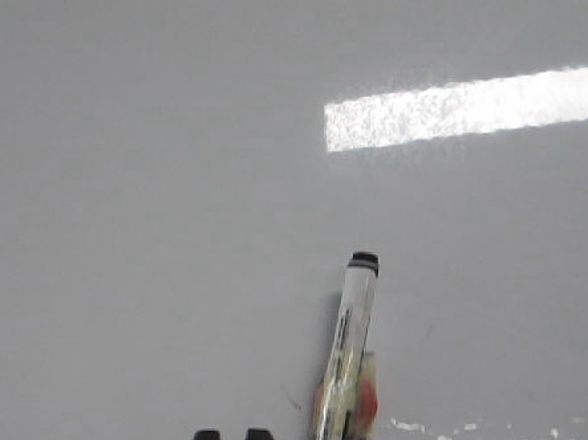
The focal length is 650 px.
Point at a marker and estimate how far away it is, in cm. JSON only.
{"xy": [335, 414], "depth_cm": 31.1}
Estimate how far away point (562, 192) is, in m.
0.355
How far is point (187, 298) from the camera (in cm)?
35.1
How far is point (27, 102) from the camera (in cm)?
40.0
